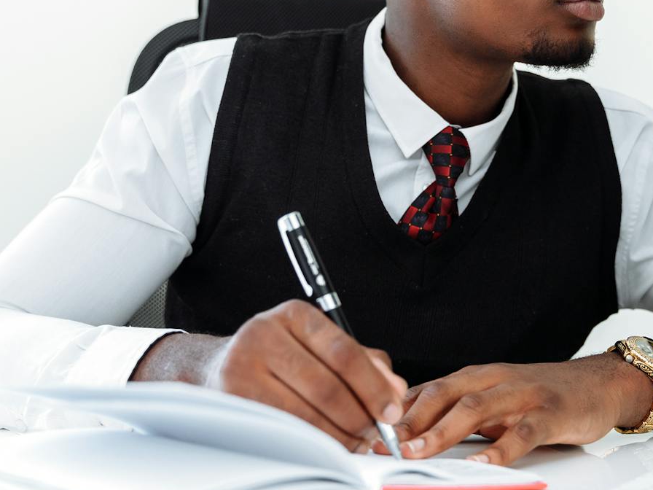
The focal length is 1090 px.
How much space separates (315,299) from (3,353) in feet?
1.12

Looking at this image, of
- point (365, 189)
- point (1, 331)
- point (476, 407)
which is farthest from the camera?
point (365, 189)

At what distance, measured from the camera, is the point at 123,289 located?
1.26 metres

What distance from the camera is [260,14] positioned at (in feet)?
4.95

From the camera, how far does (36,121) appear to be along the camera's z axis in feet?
6.12

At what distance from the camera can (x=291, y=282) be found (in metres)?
1.31

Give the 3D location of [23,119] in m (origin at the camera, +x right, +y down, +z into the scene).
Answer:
(-0.51, -0.21, 1.87)

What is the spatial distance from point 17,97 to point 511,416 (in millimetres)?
1258

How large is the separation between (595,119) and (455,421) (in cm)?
68

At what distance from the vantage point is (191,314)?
1.40m

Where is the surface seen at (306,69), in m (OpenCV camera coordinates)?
(-0.02, -0.22, 1.35)

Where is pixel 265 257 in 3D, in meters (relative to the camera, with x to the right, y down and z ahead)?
(-0.07, 0.01, 1.31)

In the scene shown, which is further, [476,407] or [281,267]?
[281,267]

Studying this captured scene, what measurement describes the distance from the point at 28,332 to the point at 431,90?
631 millimetres

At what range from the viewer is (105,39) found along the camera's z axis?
1.87 m

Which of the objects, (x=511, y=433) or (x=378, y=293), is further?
(x=378, y=293)

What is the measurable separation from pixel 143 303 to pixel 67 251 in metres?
0.27

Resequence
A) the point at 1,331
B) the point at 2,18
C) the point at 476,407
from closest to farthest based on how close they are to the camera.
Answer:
the point at 476,407, the point at 1,331, the point at 2,18

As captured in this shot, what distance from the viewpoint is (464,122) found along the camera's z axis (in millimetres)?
1428

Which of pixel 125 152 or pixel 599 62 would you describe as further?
pixel 599 62

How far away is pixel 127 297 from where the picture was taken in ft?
4.15

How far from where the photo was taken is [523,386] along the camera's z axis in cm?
88

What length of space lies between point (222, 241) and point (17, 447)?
2.11 feet
